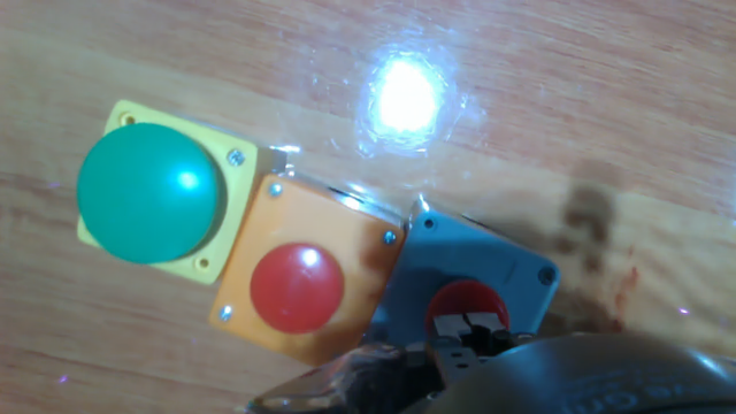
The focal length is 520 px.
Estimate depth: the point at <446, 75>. 30.2 cm
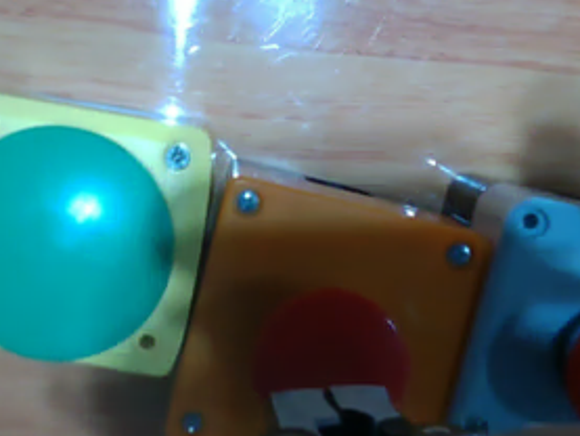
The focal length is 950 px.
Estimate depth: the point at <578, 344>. 24.9 cm
